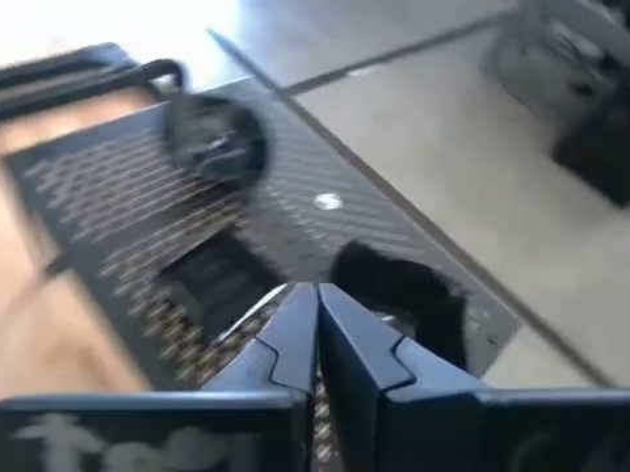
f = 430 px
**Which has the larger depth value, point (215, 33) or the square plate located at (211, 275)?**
Point (215, 33)

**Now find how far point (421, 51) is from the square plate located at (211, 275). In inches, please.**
111.0 in

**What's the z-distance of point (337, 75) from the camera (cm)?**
230.7 cm

